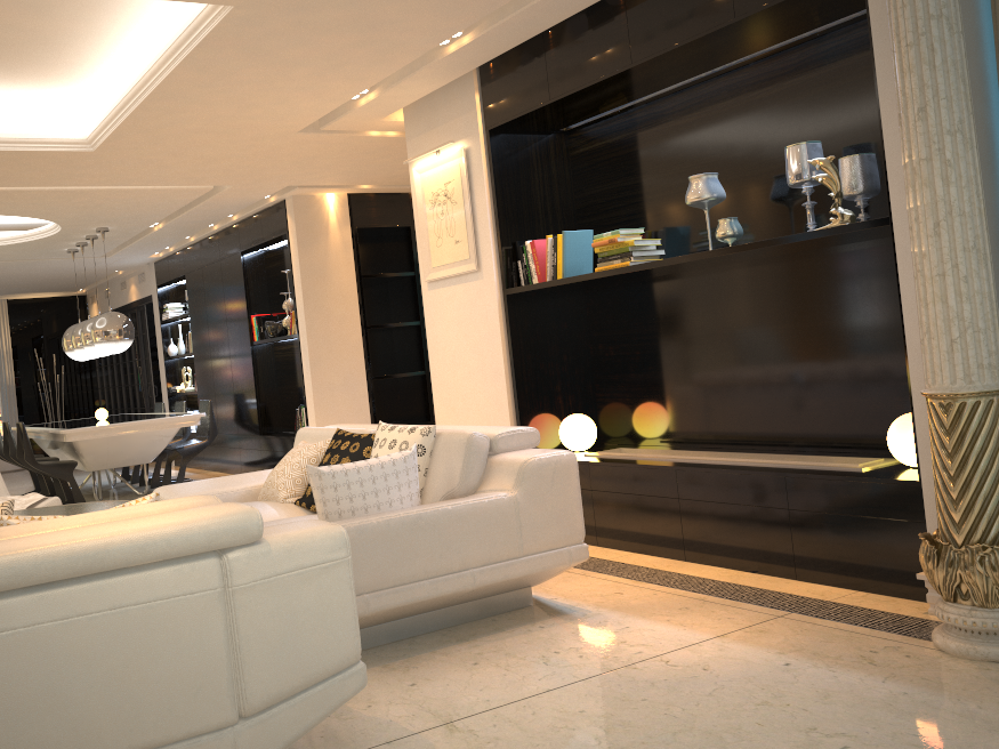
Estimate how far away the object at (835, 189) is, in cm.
400.1
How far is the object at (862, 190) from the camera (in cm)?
416.1
